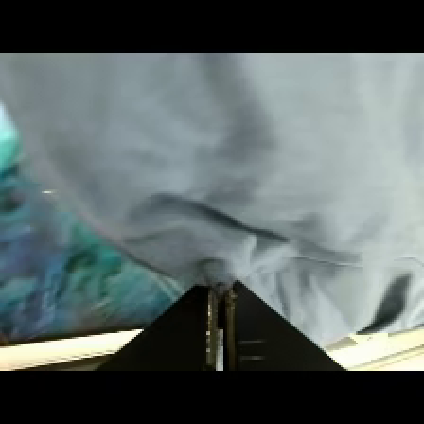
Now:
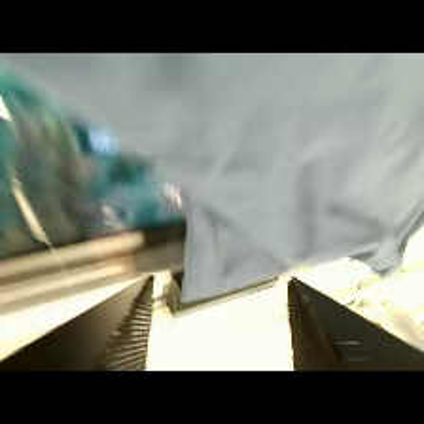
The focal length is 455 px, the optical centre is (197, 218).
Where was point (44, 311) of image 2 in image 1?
out of view
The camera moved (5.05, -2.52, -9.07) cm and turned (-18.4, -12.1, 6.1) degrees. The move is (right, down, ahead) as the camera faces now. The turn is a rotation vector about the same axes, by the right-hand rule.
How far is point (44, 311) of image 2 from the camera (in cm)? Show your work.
In image 1: out of view, so can't triangulate
Estimated depth ≈ 29.5 cm
